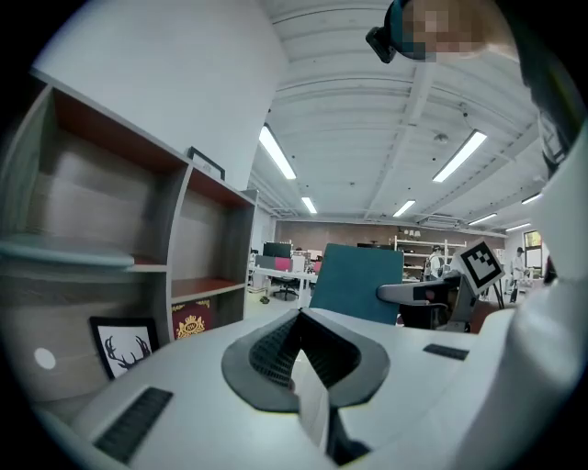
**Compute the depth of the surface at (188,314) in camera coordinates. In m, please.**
0.303 metres

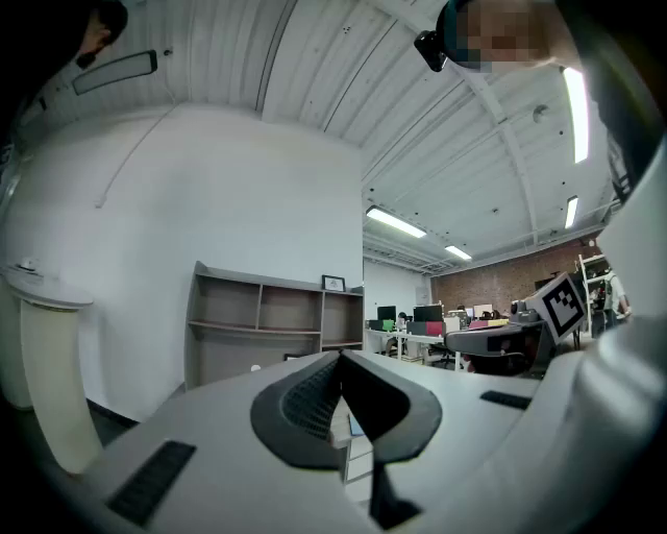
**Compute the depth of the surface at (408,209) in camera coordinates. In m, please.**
2.457 metres

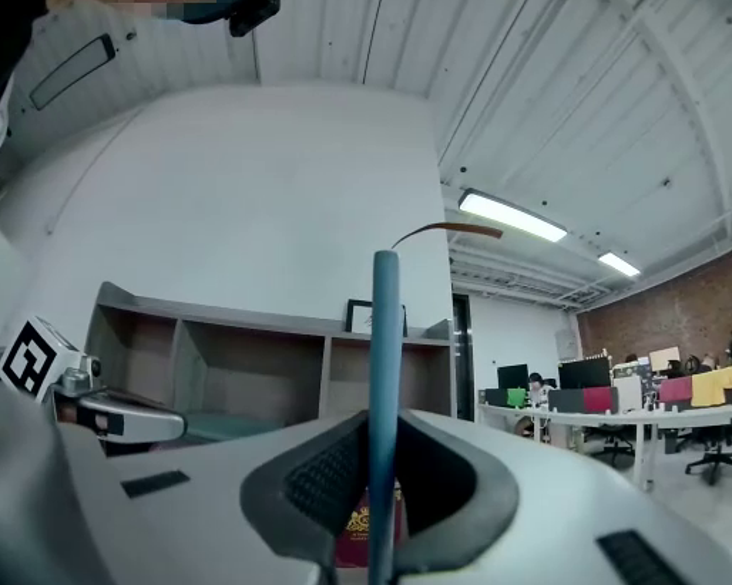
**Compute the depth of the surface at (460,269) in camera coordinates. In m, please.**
3.135 metres

